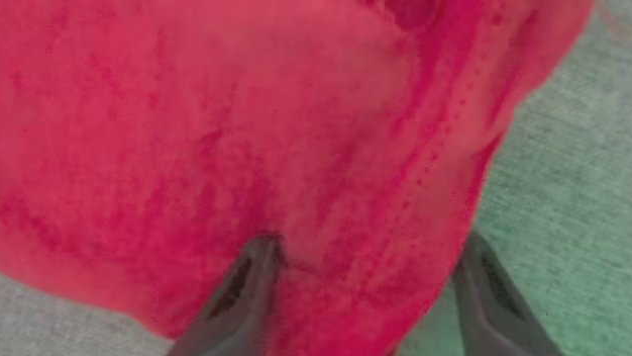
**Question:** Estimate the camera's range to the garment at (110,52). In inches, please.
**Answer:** 3.7 inches.

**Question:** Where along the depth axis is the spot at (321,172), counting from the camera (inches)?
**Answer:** Approximately 3.6 inches.

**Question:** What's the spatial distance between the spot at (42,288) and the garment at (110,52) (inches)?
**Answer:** About 2.0 inches, straight-line.

